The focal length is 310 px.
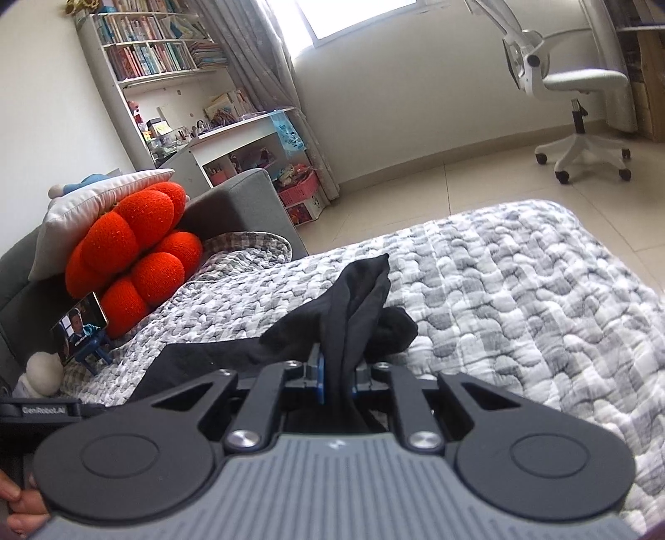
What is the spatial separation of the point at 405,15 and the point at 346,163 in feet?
3.774

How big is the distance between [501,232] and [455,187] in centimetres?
140.2

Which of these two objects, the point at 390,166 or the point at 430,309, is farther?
the point at 390,166

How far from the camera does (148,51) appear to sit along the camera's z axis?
1145 millimetres

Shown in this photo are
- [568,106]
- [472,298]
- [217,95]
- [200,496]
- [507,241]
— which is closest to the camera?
[200,496]

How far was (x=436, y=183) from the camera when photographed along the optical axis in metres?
1.672

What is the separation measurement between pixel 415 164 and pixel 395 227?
2.621 feet

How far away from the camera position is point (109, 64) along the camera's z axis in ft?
3.079

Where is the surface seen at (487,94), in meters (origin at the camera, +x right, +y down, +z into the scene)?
(0.976, -1.151, 1.530)

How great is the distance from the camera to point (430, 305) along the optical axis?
0.231 metres

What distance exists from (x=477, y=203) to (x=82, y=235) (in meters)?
1.429

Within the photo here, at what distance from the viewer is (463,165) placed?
1.733 m

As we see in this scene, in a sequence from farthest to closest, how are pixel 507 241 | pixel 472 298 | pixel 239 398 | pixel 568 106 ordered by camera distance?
pixel 568 106 > pixel 507 241 > pixel 472 298 > pixel 239 398

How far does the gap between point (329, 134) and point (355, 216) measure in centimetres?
70.8

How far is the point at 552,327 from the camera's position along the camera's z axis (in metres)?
0.157

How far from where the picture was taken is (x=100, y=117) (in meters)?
1.023

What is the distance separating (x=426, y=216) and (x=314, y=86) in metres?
1.238

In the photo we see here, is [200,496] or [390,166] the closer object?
[200,496]

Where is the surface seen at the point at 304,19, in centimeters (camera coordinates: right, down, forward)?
(-19.6, -173.1, 154.3)

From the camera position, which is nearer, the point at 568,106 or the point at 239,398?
the point at 239,398

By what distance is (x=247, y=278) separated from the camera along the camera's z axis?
1.525 ft

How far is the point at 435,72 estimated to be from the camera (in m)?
1.562

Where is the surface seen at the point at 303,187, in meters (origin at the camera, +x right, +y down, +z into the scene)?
(-0.191, -0.568, 1.919)
